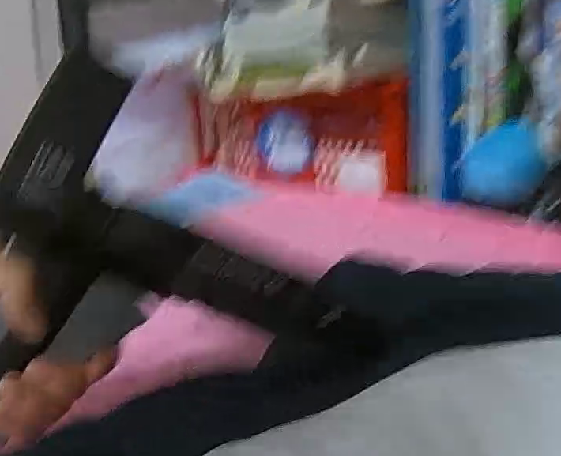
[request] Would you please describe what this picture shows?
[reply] A blurry indoor view shows black gripper-like parts and a person's fingers in front of a pink surface, with a red basket, a blue rounded object and other items behind.
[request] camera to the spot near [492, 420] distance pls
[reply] Close to 194 mm.
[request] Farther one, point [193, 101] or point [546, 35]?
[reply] The more distant is point [193, 101].
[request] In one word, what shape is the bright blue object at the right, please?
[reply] Round
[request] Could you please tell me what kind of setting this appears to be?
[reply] A cluttered indoor space
